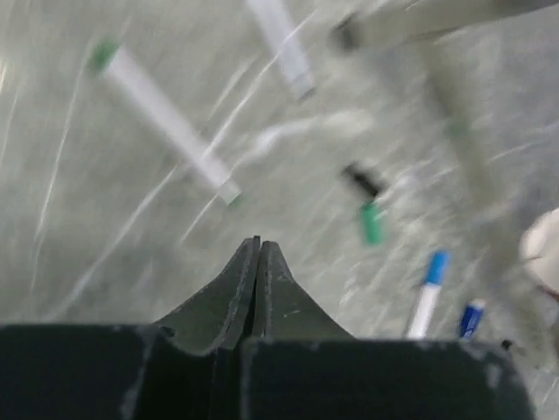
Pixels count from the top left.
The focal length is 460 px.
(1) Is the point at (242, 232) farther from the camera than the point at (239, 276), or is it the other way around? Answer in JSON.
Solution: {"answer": "point at (242, 232)"}
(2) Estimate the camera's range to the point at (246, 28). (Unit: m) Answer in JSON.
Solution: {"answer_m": 0.261}
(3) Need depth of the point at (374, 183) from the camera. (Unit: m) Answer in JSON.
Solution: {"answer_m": 0.339}
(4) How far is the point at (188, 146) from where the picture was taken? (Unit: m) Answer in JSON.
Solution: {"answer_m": 0.249}
